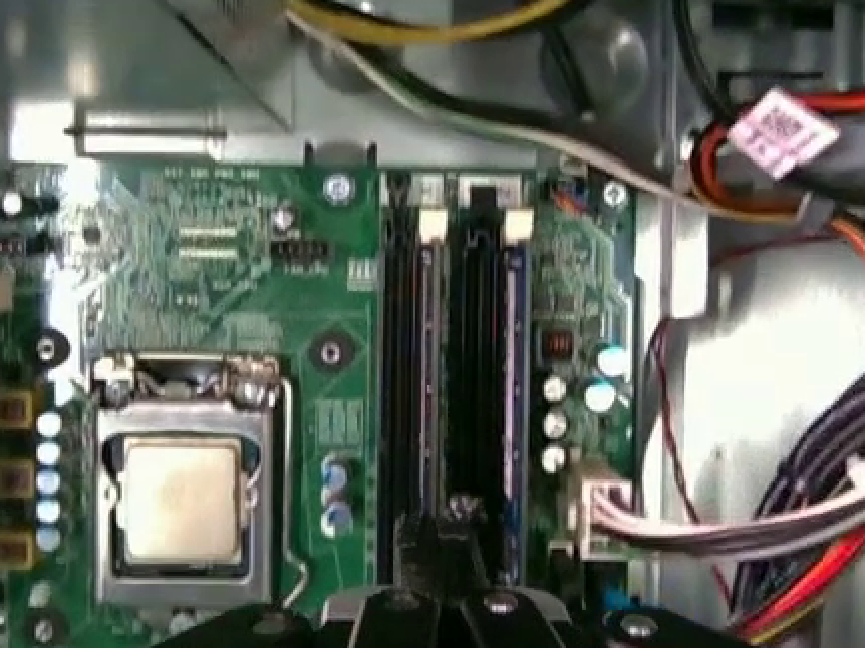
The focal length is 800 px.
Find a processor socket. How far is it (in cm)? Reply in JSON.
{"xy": [181, 484], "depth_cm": 20.4}
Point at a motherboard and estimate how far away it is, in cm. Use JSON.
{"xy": [79, 410], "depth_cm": 20.8}
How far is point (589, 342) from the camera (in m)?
0.21
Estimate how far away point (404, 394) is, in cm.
20.8
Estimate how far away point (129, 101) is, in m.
0.17
